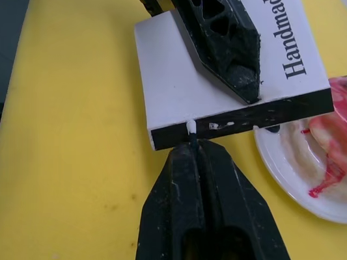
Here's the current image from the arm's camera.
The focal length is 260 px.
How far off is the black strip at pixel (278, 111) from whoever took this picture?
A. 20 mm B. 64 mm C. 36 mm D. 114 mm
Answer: D
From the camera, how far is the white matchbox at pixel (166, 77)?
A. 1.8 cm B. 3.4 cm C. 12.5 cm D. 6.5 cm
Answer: C
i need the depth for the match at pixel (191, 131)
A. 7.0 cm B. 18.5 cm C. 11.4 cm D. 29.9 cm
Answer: C
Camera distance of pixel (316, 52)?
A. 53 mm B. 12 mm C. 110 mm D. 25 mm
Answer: C
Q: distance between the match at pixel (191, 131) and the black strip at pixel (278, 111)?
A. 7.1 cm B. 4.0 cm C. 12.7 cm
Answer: B
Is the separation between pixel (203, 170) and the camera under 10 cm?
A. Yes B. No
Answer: A
